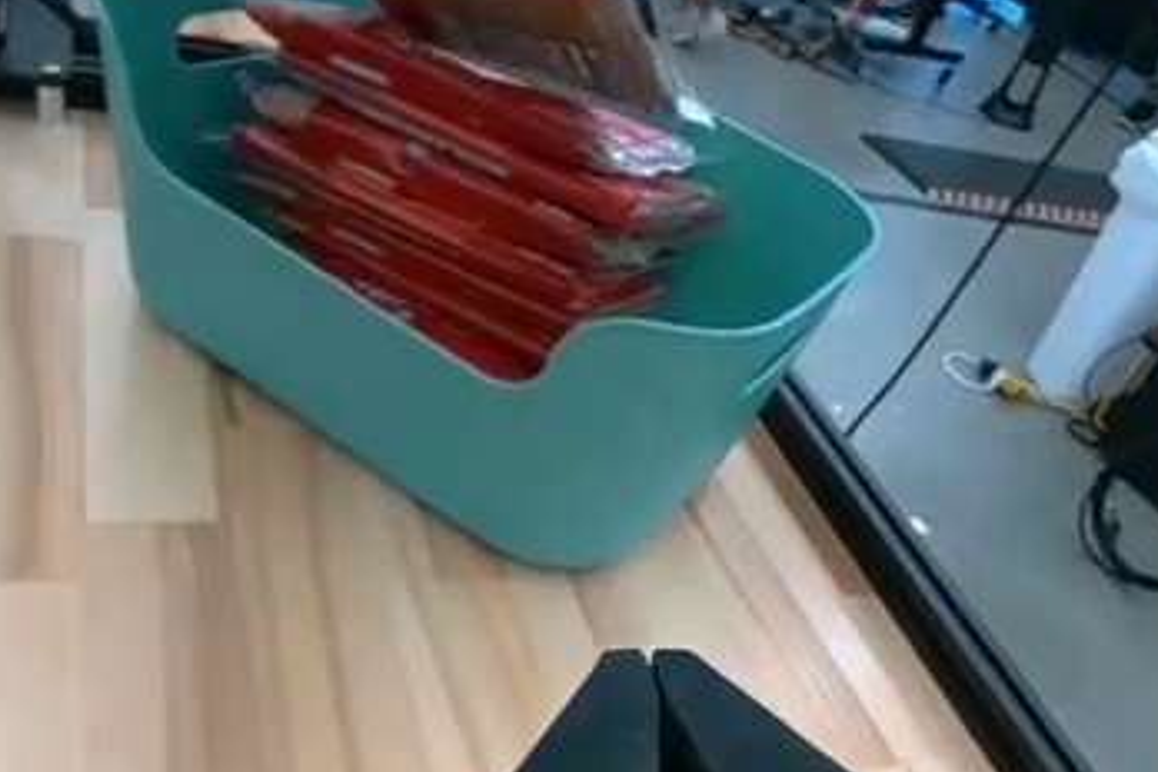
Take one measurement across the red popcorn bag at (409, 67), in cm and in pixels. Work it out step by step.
Real size ≈ 17.7 cm
Edge pixels: (248, 4), (675, 172)
Size in pixels = sqrt((675 - 248)^2 + (172 - 4)^2) = 459 px
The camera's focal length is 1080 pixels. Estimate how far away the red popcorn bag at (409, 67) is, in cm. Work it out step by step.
Distance = focal length * real size / size in pixels = 1080 * 17.7 / 459 = 41.6 cm
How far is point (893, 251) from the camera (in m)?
2.947
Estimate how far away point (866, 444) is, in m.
2.144
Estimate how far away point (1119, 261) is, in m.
2.275
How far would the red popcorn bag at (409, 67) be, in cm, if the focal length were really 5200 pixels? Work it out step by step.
Distance = focal length * real size / size in pixels = 5200 * 17.7 / 459 = 200.5 cm
